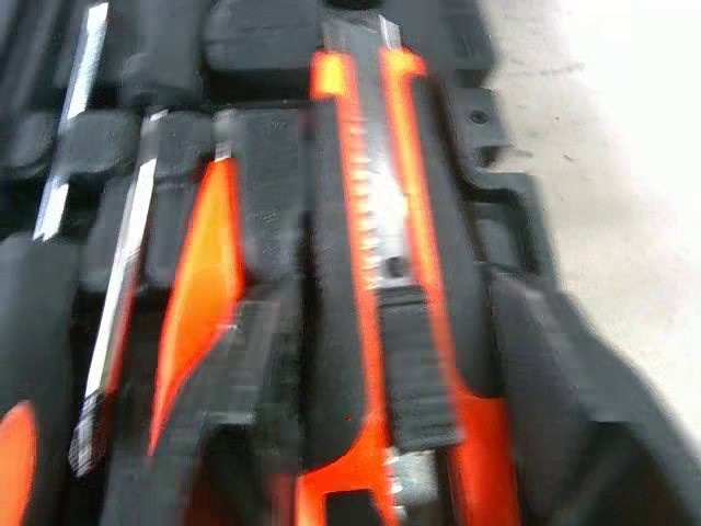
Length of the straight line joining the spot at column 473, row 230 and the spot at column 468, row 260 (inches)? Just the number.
0.4
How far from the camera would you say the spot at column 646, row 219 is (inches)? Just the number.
4.8
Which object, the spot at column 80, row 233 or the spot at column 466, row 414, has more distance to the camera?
spot at column 80, row 233
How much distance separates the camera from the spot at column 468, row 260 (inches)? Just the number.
3.8
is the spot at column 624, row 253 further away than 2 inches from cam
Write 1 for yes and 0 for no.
1
